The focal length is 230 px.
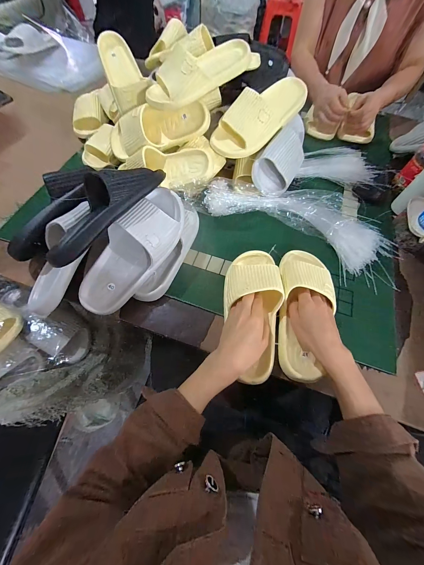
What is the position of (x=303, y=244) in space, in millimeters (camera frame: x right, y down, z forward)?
(212, -89, 522)

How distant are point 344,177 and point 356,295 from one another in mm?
348

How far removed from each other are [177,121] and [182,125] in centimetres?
1.2

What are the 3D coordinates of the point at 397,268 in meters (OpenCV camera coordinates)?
(0.410, -0.032, 0.500)

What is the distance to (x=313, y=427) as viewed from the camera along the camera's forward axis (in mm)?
461

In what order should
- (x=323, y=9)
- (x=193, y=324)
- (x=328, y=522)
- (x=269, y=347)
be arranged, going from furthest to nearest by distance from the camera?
(x=323, y=9) > (x=193, y=324) > (x=269, y=347) > (x=328, y=522)

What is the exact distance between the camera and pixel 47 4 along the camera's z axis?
1152mm

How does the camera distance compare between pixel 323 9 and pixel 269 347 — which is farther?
pixel 323 9

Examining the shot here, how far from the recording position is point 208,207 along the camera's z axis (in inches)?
19.89

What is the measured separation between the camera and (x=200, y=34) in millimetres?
520

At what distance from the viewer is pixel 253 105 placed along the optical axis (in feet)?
1.648

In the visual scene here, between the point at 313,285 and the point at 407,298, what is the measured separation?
0.236 metres

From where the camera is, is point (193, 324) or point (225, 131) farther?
point (225, 131)

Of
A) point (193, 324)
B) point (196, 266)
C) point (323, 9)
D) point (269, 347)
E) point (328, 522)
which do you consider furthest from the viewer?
point (323, 9)

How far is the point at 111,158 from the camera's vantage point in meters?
0.586

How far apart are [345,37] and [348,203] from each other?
1.988 feet

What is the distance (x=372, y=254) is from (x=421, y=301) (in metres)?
0.139

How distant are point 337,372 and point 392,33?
41.99 inches

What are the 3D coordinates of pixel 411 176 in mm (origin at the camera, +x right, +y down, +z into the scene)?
(491, -262, 554)

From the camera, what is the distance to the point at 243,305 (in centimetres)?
38.3

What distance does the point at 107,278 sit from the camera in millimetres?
412

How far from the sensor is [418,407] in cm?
38.4
